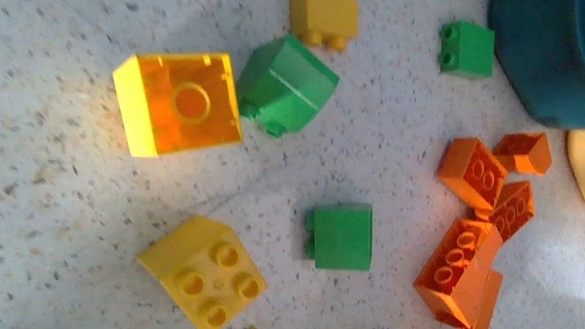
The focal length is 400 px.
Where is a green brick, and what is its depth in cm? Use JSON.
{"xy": [285, 85], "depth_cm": 17.1}
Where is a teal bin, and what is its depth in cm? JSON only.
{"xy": [576, 28], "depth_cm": 24.2}
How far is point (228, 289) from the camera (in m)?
0.154
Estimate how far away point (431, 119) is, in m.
0.271
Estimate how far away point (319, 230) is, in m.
0.208
